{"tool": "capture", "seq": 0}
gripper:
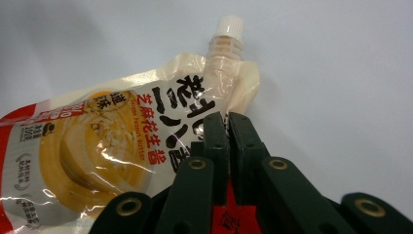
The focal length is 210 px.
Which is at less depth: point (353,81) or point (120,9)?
point (353,81)
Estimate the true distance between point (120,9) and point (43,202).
~15.5 centimetres
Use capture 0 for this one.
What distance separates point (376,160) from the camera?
~11.6 centimetres
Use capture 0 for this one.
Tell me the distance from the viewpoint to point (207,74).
~10.7 centimetres
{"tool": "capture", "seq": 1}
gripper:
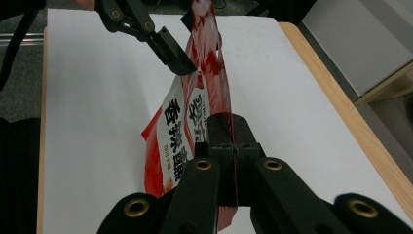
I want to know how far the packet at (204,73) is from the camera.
~12.6 centimetres
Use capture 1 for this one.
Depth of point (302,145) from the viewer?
~36.1 centimetres
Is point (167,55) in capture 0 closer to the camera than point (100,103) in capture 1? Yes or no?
yes
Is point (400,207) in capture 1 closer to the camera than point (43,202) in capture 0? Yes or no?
no
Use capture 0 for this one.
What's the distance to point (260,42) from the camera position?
~15.6 centimetres
